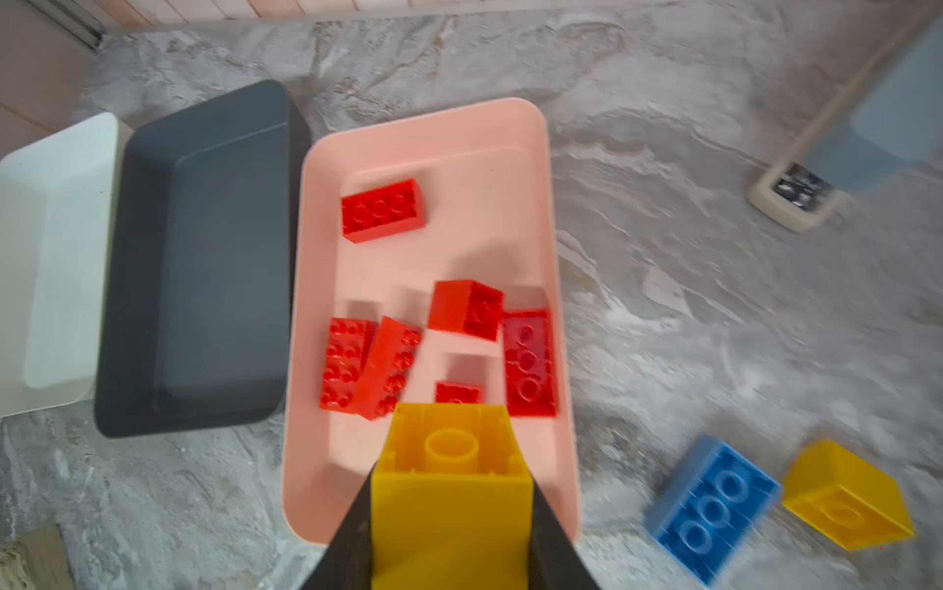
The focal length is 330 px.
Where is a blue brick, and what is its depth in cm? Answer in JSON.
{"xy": [718, 494], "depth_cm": 18.0}
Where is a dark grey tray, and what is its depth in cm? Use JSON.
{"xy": [201, 273], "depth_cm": 31.8}
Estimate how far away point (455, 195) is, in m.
0.268
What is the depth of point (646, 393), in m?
0.213
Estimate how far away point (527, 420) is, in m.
0.224
